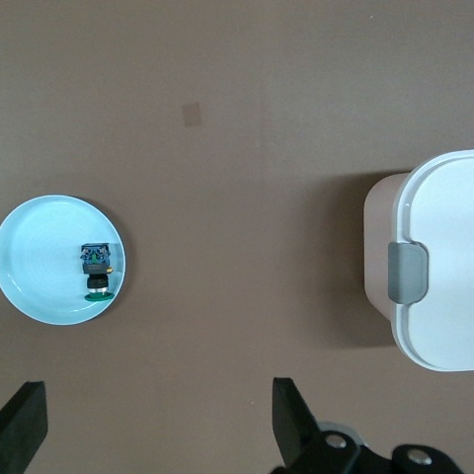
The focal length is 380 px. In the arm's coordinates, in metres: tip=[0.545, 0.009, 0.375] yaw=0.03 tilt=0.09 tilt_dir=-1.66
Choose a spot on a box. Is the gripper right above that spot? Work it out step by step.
Box: pixel (450, 256)
Where the gripper would land: (181, 237)
Error right in the image ≈ 0.276 m
Error up in the image ≈ 0.004 m
Image right, in the arm's axes = (cos(yaw), sin(yaw)) = (cos(0.03), sin(0.03)) = (1.000, 0.030)
Image up, in the arm's axes = (-sin(yaw), cos(yaw)) = (-0.030, 1.000)
Move = error right × image right + error up × image up = 0.276 × (1.000, 0.030) + 0.004 × (-0.030, 1.000) = (0.276, 0.012) m
Target = tip + move = (0.545, 0.009) + (0.276, 0.012) = (0.821, 0.021) m
Length of the move = √(0.276² + 0.012²) = 0.276 m
Lined up (within 0.02 m)? 0.276 ≥ 0.02, so no
